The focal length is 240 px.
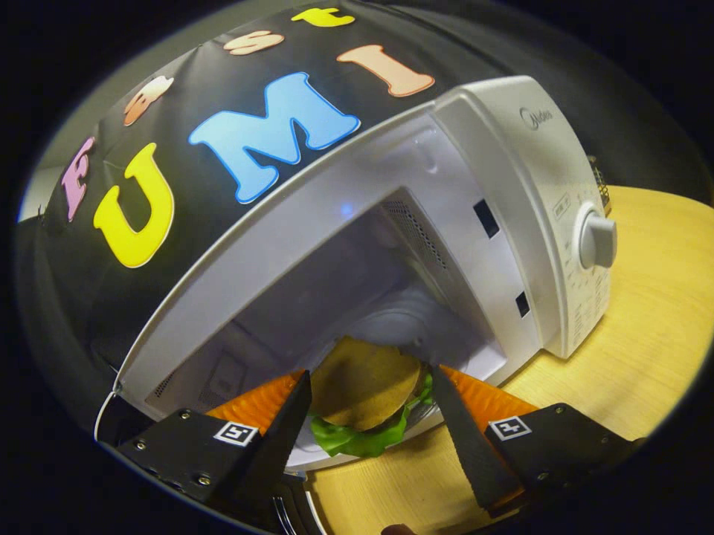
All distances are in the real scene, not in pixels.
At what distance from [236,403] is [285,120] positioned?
601mm

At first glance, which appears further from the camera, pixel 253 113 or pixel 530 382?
pixel 253 113

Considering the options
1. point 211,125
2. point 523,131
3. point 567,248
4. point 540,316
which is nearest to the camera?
point 523,131

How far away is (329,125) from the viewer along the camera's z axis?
46.9 cm

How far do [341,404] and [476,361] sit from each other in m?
0.11

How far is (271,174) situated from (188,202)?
0.712ft

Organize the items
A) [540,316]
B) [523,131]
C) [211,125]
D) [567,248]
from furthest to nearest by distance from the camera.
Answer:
[211,125] > [540,316] > [567,248] > [523,131]

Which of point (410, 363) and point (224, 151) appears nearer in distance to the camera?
point (410, 363)

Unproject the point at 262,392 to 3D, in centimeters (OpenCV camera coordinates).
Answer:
(-5.1, 7.5, 10.6)

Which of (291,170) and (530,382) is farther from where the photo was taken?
(291,170)

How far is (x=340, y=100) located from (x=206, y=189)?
39.5 centimetres

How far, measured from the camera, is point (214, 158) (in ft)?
1.46

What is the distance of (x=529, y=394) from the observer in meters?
0.13

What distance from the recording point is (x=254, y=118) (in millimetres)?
436

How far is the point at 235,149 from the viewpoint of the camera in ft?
1.47

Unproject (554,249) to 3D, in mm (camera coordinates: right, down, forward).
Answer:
(96, -12, 90)

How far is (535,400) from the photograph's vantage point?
0.406ft

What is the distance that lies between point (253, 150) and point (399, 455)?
64.3 centimetres

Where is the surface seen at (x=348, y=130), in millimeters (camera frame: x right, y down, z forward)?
(-25, -364, 479)

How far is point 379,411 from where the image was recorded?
0.13 m

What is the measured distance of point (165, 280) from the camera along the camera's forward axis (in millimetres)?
473

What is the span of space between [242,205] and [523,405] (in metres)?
0.57

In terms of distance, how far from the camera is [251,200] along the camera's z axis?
19.10 inches
